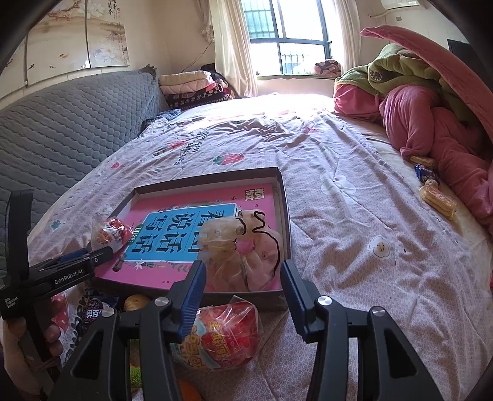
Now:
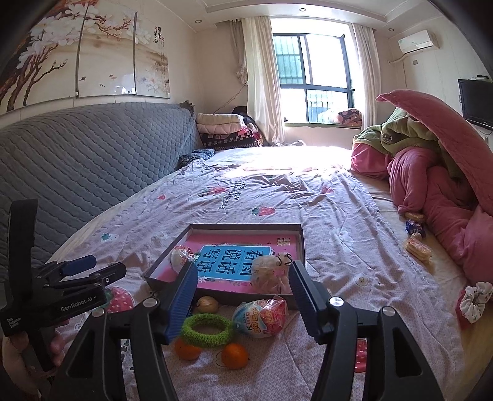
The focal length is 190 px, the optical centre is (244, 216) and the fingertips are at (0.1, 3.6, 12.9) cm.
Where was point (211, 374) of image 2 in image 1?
out of view
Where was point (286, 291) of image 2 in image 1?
[256, 283]
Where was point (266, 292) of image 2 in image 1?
[222, 286]
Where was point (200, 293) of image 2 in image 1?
[129, 290]
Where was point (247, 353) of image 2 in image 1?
[200, 395]
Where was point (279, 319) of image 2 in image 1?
[243, 347]
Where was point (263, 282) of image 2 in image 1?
[218, 265]
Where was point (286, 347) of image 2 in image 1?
[263, 383]
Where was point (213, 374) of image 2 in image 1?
out of view
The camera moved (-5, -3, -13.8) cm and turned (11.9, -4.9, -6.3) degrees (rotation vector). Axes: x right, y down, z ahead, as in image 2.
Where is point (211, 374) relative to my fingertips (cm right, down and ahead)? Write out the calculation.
Same point in image 1: out of view, so can't triangulate
Depth by eye ≈ 18.1 cm
Right of the camera ≈ -4.4 cm
Down from the camera ≈ 20.9 cm
From the fingertips = (right, down, depth) - fingertips = (-4.4, 20.9, 18.1) - (0.1, 3.6, 12.9) = (-4.5, 17.3, 5.2) cm
Would the fingertips close on that exact spot? no
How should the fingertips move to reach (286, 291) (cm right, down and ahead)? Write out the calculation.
Same point in image 1: (256, 283)
Lens distortion: too large to triangulate
Depth by eye ≈ 27.5 cm
Right of the camera ≈ 6.5 cm
Down from the camera ≈ 11.8 cm
From the fingertips = (right, down, depth) - fingertips = (6.5, 11.8, 27.5) - (0.1, 3.6, 12.9) = (6.4, 8.2, 14.6) cm
Would the fingertips close on that exact spot? no
